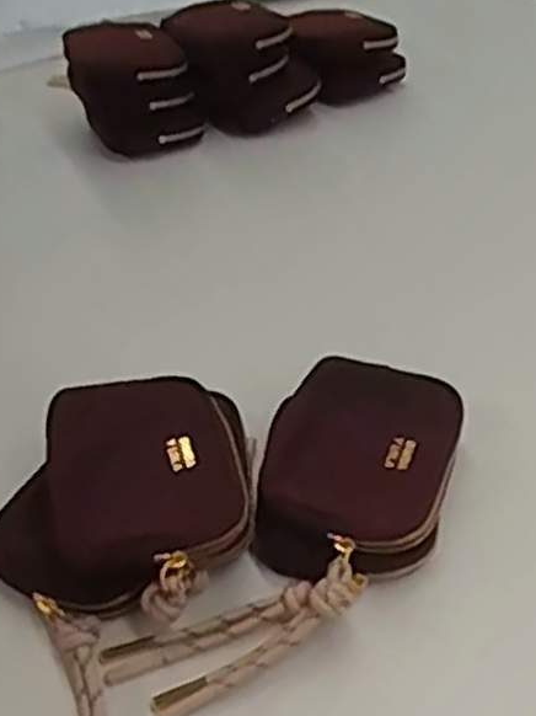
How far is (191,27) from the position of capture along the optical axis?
2.546 feet

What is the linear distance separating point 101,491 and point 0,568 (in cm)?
6.0

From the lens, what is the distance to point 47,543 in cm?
43.9

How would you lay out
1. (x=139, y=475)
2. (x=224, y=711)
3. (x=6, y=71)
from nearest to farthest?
(x=224, y=711) < (x=139, y=475) < (x=6, y=71)

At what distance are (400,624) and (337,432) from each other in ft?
0.330

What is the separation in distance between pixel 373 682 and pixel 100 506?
146 millimetres

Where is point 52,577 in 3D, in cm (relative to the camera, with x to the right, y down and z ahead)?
(-9.7, 9.9, 42.8)

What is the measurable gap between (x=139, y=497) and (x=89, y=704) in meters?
0.092

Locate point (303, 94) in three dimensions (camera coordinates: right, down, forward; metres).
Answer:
(0.029, -0.221, 0.791)

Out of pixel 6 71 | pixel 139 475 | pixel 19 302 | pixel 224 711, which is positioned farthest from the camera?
pixel 6 71

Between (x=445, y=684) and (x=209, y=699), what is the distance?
0.331ft

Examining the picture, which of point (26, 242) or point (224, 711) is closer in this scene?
point (224, 711)

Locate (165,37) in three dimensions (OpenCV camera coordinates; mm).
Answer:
(-83, -259, 765)

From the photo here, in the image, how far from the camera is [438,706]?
400mm

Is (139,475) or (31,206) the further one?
(31,206)

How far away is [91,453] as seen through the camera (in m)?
0.459

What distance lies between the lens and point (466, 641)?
1.350 feet

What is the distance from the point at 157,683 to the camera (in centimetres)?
40.7

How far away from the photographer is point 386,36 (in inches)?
31.93

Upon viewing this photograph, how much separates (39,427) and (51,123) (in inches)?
16.82

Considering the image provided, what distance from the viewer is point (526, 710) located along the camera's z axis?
40.6cm

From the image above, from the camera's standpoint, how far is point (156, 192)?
78.1 centimetres

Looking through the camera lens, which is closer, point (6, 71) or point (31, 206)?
point (31, 206)
